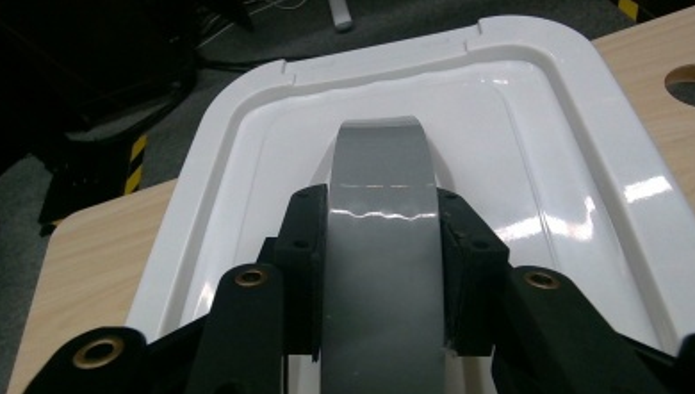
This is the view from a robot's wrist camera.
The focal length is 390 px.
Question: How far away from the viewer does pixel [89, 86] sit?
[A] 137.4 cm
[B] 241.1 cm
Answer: A

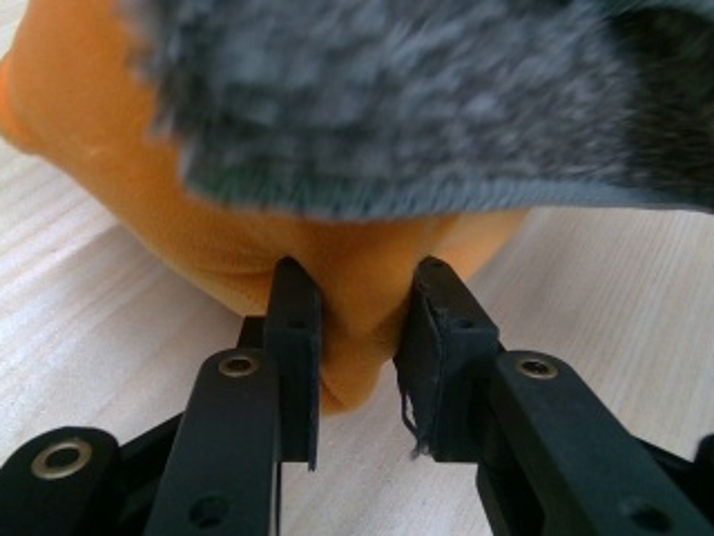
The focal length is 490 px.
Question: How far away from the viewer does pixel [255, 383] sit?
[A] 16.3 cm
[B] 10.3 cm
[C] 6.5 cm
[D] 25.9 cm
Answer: C

